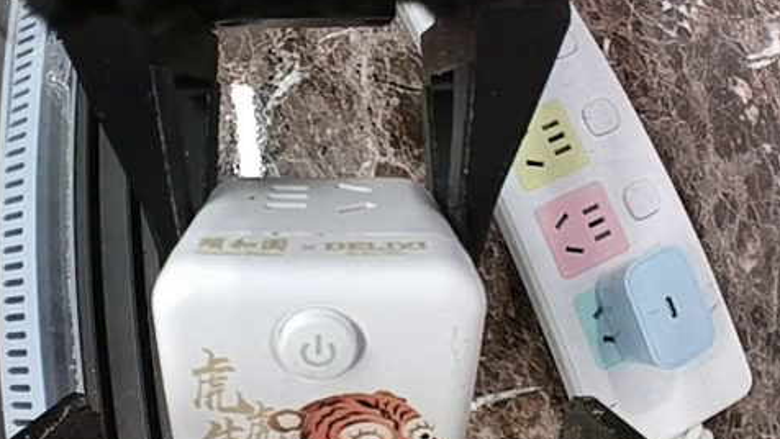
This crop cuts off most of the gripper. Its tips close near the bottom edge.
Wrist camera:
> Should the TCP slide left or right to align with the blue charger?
right
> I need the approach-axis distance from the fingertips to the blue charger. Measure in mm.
68
